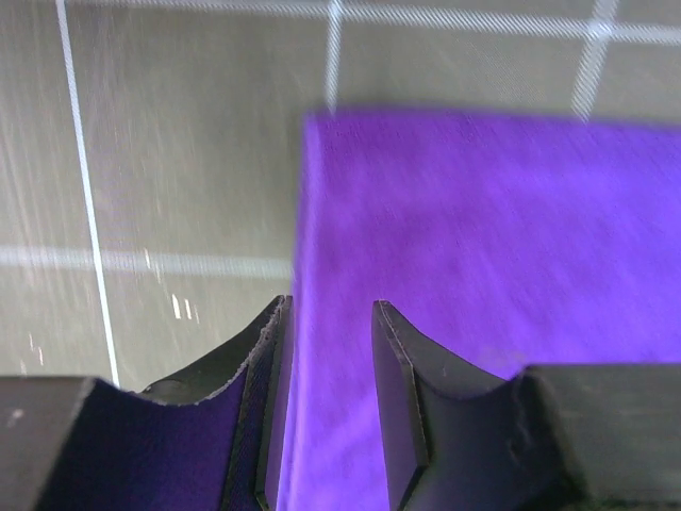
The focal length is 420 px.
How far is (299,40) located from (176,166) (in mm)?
73

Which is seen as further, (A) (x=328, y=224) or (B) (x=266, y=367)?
(A) (x=328, y=224)

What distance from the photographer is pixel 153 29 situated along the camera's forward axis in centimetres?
15.9

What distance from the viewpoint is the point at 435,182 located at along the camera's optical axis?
178 millimetres

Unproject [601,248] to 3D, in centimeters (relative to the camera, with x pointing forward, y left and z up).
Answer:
(19.2, -12.1, 0.4)

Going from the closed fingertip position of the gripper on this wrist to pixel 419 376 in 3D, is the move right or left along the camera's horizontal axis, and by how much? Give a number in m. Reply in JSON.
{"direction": "right", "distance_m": 0.018}

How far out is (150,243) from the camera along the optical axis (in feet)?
0.623

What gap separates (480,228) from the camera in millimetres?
186

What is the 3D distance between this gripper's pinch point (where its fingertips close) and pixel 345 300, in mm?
48

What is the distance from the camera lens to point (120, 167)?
178 millimetres

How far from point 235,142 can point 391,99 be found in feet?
0.218

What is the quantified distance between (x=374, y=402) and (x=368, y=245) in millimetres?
87

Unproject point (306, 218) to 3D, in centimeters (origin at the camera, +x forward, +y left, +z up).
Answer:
(18.6, 1.5, 1.7)

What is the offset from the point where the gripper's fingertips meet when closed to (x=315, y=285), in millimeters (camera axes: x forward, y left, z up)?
(46, 9, 5)

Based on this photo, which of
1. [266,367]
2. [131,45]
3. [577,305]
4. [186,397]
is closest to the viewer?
[186,397]

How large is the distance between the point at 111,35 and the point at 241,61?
0.165ft

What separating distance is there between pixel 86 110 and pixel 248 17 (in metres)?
0.076

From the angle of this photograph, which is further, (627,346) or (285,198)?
(627,346)

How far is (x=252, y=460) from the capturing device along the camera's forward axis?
7.7 centimetres

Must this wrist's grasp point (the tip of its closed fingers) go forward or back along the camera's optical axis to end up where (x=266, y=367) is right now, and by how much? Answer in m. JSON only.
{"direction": "back", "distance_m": 0.057}

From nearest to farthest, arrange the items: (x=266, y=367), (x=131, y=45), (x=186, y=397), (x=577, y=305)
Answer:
(x=186, y=397)
(x=266, y=367)
(x=131, y=45)
(x=577, y=305)

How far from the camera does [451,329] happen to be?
0.203 m

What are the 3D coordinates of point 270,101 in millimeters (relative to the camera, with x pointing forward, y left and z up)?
(169, 29, 63)

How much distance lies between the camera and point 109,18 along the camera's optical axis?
0.158m

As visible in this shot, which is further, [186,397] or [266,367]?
[266,367]

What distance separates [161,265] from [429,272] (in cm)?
12.4

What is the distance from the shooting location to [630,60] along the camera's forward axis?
0.165 metres
